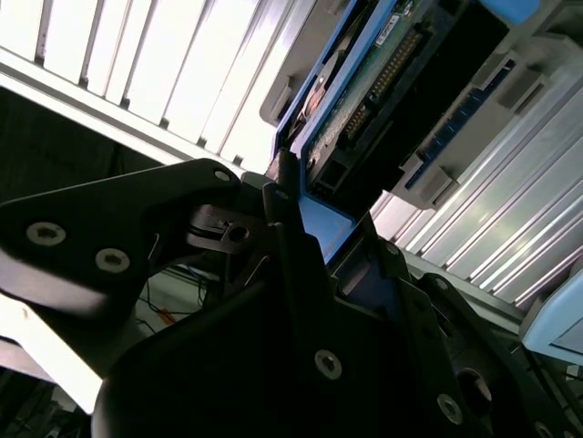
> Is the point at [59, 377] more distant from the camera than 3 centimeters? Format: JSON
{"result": true}
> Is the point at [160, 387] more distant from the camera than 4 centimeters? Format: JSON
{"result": true}
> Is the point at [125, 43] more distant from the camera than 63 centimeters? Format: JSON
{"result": false}
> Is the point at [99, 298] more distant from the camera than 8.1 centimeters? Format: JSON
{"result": false}
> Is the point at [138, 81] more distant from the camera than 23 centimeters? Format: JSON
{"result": true}
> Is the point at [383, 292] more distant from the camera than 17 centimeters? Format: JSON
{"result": false}
